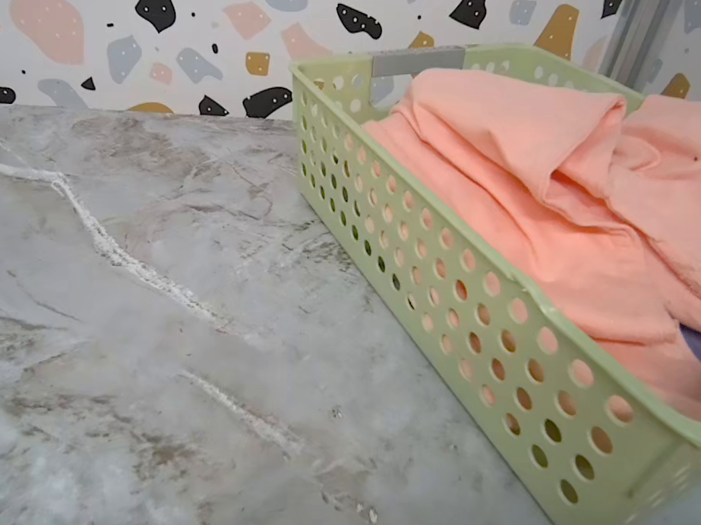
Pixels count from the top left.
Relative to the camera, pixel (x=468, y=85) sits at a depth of 30.2 cm.
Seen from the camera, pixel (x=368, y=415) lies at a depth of 23.1 cm.
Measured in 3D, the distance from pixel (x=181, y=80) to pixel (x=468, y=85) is 27.4 cm.
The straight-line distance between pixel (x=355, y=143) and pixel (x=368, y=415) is 12.9 cm.
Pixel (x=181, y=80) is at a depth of 45.5 cm.
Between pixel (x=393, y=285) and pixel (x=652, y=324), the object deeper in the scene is pixel (x=393, y=285).
